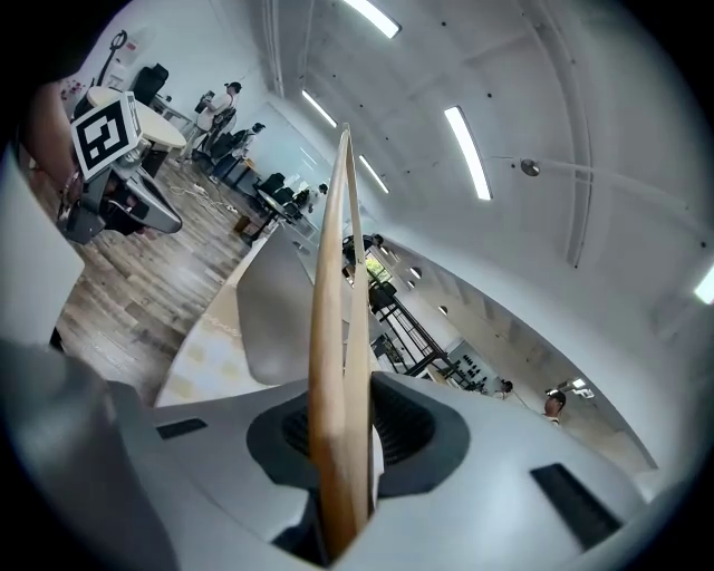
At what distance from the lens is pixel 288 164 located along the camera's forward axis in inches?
188.45

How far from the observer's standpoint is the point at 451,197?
3960mm

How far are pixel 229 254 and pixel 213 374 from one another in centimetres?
234.2

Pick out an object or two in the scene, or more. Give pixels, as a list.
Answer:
- clothes hanger (335, 335)

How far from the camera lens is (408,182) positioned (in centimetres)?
492.2

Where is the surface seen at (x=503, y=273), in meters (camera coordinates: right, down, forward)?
(2.776, -0.268, 2.643)

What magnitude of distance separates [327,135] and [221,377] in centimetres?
691.4

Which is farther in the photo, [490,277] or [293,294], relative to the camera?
[490,277]

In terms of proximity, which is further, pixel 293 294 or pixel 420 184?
pixel 420 184

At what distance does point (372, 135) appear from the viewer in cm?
421.2

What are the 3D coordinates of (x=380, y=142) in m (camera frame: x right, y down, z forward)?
(0.689, -4.515, 4.246)

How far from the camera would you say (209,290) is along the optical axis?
1299 millimetres

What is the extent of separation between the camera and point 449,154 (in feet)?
9.602

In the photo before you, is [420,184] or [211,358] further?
[420,184]

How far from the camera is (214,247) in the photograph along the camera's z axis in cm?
176.5

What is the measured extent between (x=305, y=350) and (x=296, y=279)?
0.124 meters

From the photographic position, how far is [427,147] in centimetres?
322.6

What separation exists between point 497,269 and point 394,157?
4392 mm
